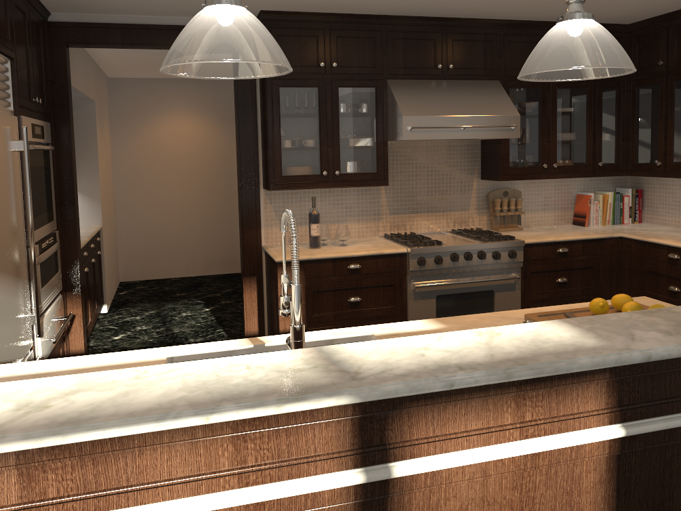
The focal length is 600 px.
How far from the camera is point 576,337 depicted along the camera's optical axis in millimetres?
1641

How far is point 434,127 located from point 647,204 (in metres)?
2.35

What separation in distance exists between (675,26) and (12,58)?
14.7 feet

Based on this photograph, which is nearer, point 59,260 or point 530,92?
point 59,260

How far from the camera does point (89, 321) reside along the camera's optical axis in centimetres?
525

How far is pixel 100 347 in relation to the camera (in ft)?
16.9

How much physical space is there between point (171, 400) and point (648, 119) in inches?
184

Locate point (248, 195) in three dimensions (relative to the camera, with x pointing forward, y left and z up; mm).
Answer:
(4486, 695, 453)

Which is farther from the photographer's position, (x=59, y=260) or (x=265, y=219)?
(x=265, y=219)

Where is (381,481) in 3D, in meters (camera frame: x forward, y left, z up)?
(1.39, -0.09, -0.50)

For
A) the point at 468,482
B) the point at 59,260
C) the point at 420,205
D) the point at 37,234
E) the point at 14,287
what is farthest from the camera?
the point at 420,205

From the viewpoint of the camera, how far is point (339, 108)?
4.28 m

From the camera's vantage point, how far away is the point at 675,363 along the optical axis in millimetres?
1573

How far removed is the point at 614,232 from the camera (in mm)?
4747

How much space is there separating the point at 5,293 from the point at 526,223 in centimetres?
398

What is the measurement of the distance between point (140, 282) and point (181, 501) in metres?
6.76

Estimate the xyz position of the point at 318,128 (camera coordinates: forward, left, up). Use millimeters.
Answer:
(4259, 157, 917)

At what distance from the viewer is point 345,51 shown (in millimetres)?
4221

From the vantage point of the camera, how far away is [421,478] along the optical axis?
142cm

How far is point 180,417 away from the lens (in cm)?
123

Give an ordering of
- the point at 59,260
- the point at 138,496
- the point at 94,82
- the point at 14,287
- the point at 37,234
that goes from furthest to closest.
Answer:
the point at 94,82, the point at 59,260, the point at 37,234, the point at 14,287, the point at 138,496

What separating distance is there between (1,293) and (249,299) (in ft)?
6.85

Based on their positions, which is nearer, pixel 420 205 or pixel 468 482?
pixel 468 482
